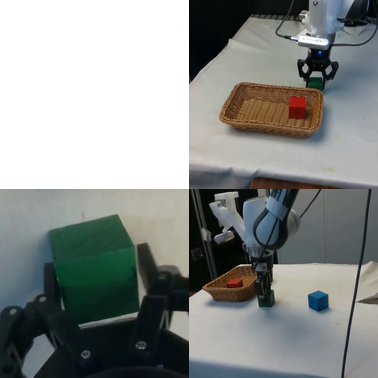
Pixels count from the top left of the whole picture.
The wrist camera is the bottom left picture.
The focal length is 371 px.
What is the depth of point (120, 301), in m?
0.24
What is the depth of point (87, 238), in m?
0.24
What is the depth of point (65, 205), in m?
0.25
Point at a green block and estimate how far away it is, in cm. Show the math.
Position in the image: (92, 241)
Endpoints: (57, 279), (136, 261)
Size in the image = √((136 − 57)² + (279 − 261)²) = 81 px
Actual size ≈ 4.8 cm
Depth = focal length × actual size ÷ size in the image = 371 × 4.8 ÷ 81 = 22.0 cm
